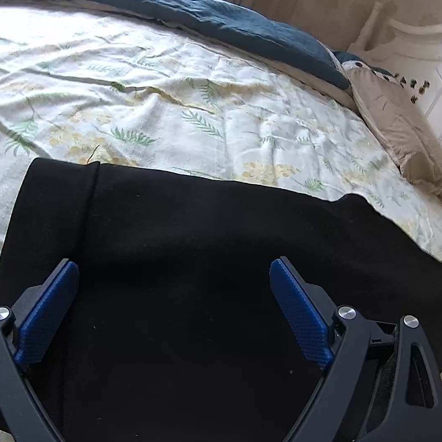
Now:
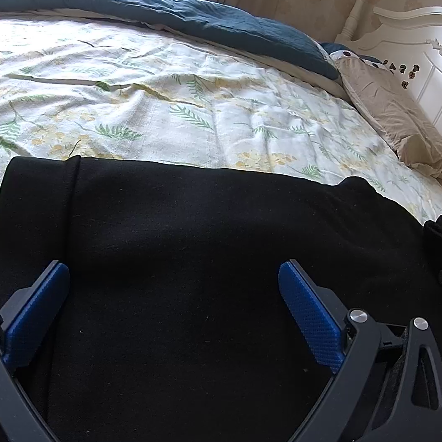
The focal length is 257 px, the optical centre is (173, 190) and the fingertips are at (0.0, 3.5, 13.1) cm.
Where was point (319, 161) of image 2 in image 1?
[321, 174]
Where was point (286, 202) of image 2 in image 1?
[286, 216]
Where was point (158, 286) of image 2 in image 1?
[167, 288]
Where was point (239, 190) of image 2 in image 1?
[243, 203]
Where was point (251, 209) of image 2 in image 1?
[254, 221]
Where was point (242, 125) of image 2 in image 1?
[250, 133]
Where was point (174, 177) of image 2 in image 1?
[184, 187]
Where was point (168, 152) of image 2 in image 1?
[179, 159]
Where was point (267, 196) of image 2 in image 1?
[269, 210]
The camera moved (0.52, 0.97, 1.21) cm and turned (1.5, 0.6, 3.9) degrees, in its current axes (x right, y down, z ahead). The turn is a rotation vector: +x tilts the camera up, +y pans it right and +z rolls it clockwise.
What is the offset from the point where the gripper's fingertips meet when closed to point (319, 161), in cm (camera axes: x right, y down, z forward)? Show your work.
Match in image 1: (321, 174)
Lens distortion: large, but it mostly cancels out here
Corrected for the turn = (321, 174) rotated by (-1.5, -0.6, -3.9) degrees = (316, 171)
Shift in y = 171 − 161 = 10 px
Pixels from centre = 171 − 190 = -19 px
Depth = (focal length × move down − pixels from centre × move ahead) ÷ shift = (257 × 0.97 − (-19) × 1.21) ÷ 10 = (249.29 − (-22.99)) ÷ 10 = 272.28 ÷ 10 = 27.2 cm
Right of the camera ≈ 17.5 cm
Down from the camera ≈ -3.5 cm
Offset = (right, down, depth) − fingertips = (17.5, -3.5, 27.2) − (0.0, 3.5, 13.1) = (17.5, -7.0, 14.1) cm
Between the fingers? no
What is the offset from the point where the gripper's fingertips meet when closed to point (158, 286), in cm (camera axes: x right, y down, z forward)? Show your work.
Match in image 1: (167, 288)
Lens distortion: too large to triangulate
Depth ≈ 10.2 cm
Right of the camera ≈ -0.7 cm
Down from the camera ≈ 4.0 cm
Offset = (right, down, depth) − fingertips = (-0.7, 4.0, 10.2) − (0.0, 3.5, 13.1) = (-0.7, 0.5, -2.9) cm
Between the fingers? maybe
